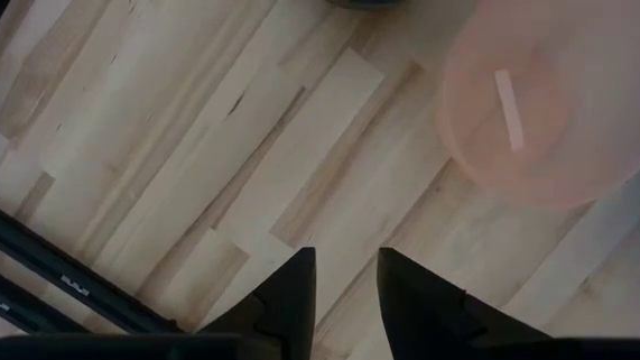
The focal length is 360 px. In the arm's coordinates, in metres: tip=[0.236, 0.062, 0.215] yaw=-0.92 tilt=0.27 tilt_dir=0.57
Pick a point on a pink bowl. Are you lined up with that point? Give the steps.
Pink bowl: pixel (550, 101)
Spot straight below the gripper: (325, 205)
Offset right in the picture ≈ 0.208 m
Offset up in the picture ≈ 0.096 m
Picture right, in the arm's axes = (cos(yaw), sin(yaw)) = (cos(-0.92), sin(-0.92)) = (0.606, -0.796)
Picture up, in the arm's axes = (-sin(yaw), cos(yaw)) = (0.796, 0.606)
Move = offset right * picture right + offset up * picture up = 0.208 * (0.606, -0.796) + 0.096 * (0.796, 0.606) = (0.202, -0.107) m
New position = tip + move = (0.236, 0.062) + (0.202, -0.107) = (0.438, -0.045) m
Length of the move = sqrt(0.202^2 + (-0.107)^2) = 0.229 m
Lined up (within 0.02 m)? 0.229 >= 0.02, so no
